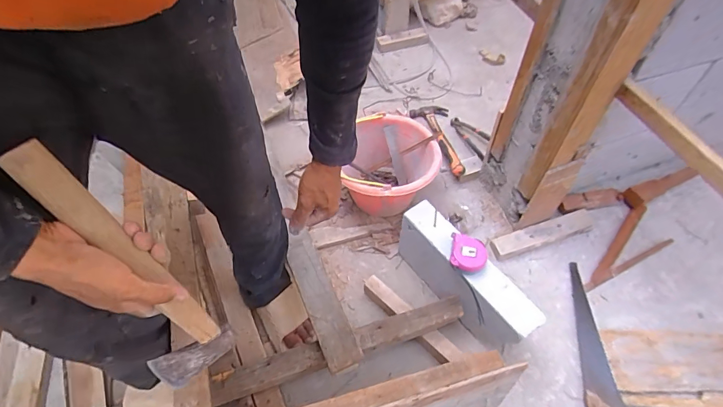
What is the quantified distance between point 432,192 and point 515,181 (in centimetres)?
27.0

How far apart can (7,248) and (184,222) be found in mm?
589

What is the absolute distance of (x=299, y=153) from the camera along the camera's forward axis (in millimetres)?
1447

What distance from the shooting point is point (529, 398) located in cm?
95.8

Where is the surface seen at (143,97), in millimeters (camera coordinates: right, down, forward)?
(-273, -133, 512)

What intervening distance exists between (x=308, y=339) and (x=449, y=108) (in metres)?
0.946

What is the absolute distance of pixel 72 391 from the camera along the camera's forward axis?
2.979ft

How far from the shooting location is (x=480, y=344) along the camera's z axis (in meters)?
1.039

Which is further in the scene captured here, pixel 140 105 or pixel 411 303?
pixel 411 303

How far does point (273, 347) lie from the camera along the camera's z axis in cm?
101.6

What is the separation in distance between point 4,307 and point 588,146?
3.944 feet

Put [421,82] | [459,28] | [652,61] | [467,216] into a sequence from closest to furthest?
[652,61], [467,216], [421,82], [459,28]

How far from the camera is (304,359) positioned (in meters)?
0.873

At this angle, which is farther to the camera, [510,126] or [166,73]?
[510,126]

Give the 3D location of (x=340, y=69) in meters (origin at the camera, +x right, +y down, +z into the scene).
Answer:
(-0.025, -0.163, 0.498)

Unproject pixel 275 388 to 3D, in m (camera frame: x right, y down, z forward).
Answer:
(-0.200, 0.430, 0.947)

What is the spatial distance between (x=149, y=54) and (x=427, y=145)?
81.9 cm

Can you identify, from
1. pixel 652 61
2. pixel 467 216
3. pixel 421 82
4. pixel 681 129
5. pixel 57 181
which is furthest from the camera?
pixel 421 82

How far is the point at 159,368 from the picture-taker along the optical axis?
488 mm

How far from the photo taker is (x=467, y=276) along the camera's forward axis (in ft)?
2.935

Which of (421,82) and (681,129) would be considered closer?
(681,129)

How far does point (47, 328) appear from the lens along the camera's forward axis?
0.447 metres

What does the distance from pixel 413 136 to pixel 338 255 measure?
1.389ft
